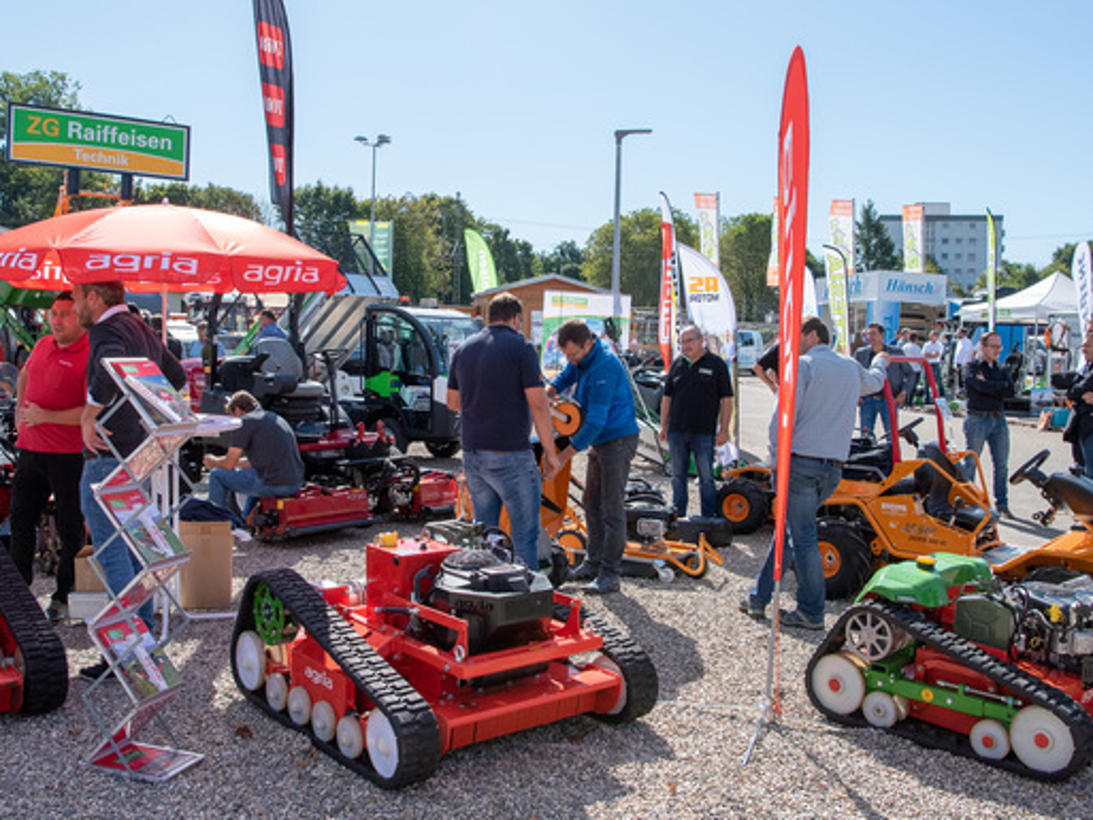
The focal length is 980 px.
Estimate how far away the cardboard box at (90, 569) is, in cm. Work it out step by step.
Opposite edges: (89, 546), (89, 592)
Physical span ~ 26.0 cm
Apparent span = 592 - 546 = 46 px
Depth = focal length * physical span / apparent span = 980 * 26.0 / 46 = 553.9 cm
